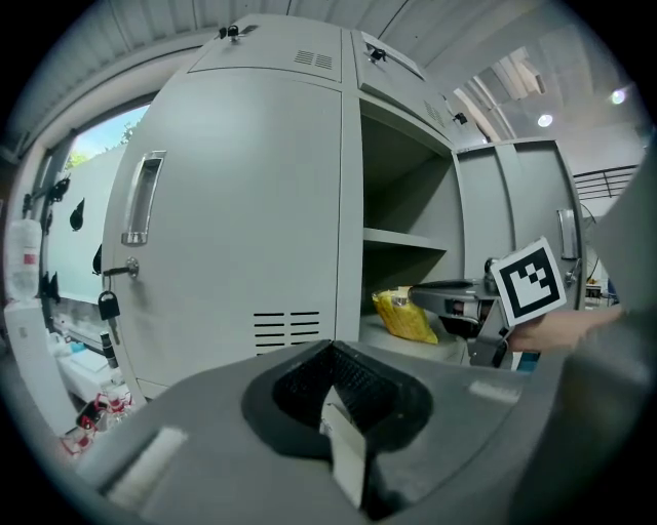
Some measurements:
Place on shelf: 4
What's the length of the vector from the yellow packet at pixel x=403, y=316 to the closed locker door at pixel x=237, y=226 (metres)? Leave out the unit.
0.258

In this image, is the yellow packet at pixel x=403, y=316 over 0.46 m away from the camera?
Nope.

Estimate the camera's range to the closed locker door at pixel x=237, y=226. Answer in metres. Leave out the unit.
0.131

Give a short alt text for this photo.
Grey metal lockers, one standing open

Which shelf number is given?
The shelf number given is 4.

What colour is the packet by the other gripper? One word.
Yellow

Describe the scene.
A fisheye view shows a bank of grey metal lockers, with a closed door on the left and an open compartment on the right. A yellow packet is at the open compartment, next to a second gripper device carrying a black and white square marker, with a person's arm behind it. A window and a large water bottle are visible at the left.

